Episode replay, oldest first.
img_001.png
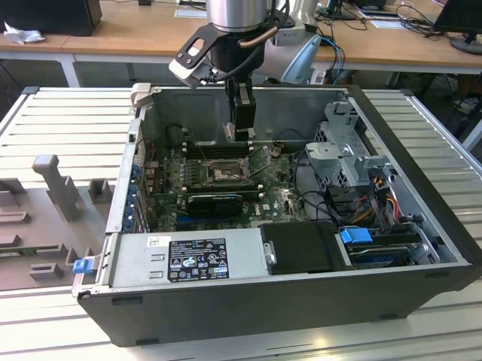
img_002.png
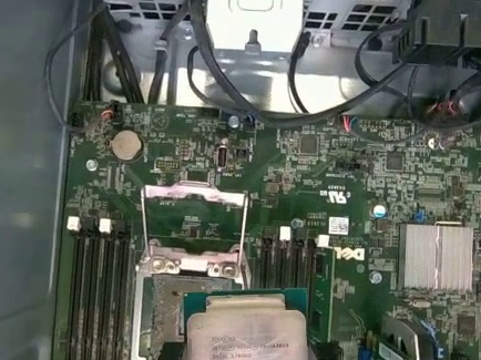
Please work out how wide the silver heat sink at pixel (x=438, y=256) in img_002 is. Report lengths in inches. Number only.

1.8

